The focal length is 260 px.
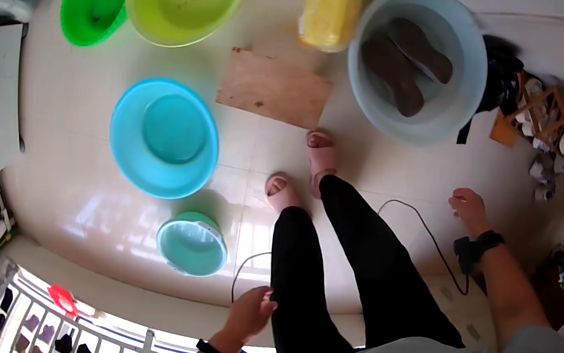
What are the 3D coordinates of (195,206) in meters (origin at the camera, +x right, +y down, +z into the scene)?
(-0.346, 0.122, 0.996)

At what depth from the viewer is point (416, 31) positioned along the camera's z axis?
0.615 metres

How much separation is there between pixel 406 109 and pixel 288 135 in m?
0.384

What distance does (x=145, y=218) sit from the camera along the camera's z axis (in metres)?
1.622

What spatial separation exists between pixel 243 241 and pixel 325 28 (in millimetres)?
1640

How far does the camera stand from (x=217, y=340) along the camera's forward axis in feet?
1.205

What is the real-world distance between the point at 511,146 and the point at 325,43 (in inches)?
42.35

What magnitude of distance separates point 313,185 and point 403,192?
360 mm

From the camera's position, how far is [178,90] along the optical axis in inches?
25.27

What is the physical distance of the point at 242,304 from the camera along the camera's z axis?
0.426 m

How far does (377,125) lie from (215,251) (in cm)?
69.1

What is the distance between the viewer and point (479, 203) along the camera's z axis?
430 mm

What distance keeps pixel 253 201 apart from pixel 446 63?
0.815m

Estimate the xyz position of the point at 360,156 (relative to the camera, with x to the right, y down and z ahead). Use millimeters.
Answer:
(272, -69, 880)

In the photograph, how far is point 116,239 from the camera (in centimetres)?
141.1

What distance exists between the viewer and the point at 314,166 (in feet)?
2.780

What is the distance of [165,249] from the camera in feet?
2.873

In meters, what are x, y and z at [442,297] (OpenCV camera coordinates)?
(0.824, 0.667, 1.090)
